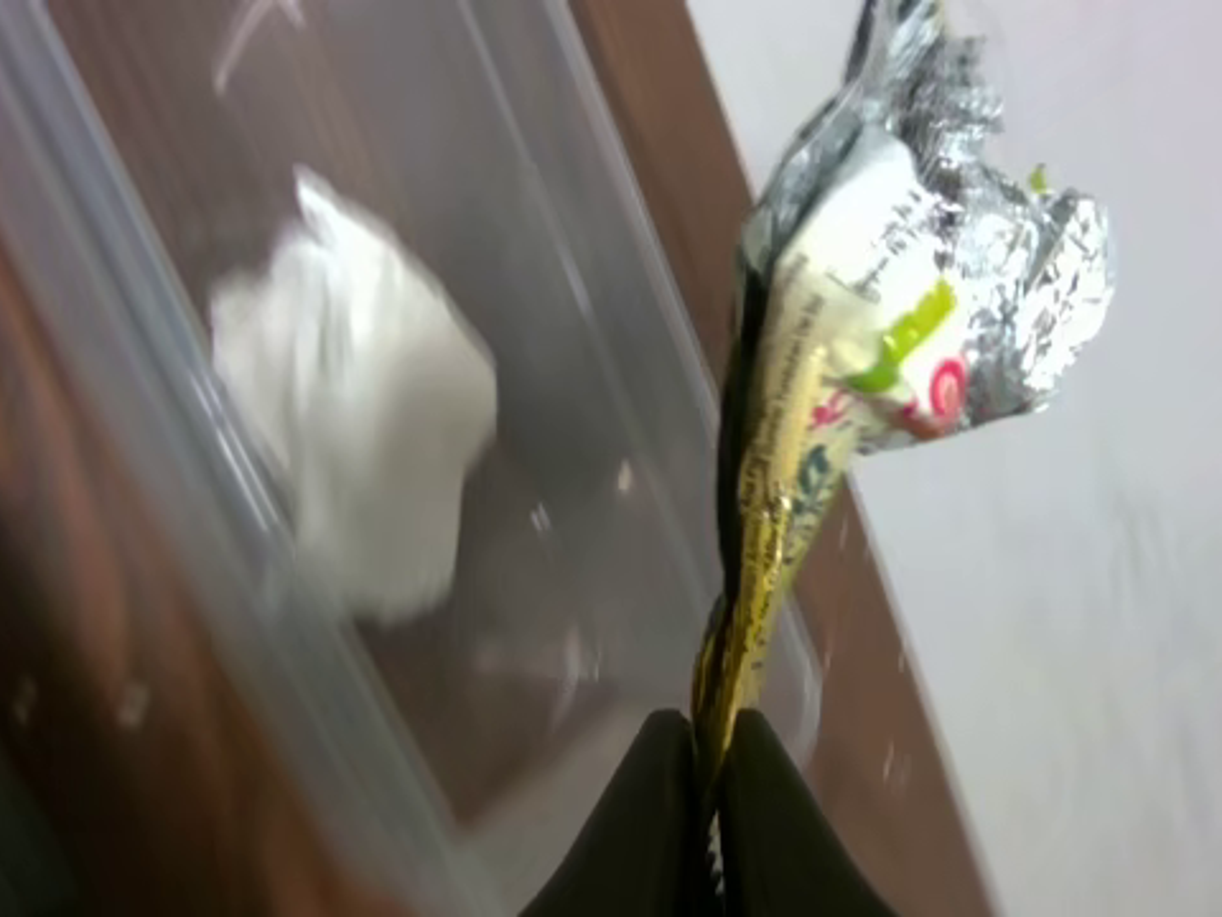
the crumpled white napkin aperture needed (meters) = 0.08
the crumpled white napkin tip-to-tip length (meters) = 0.12
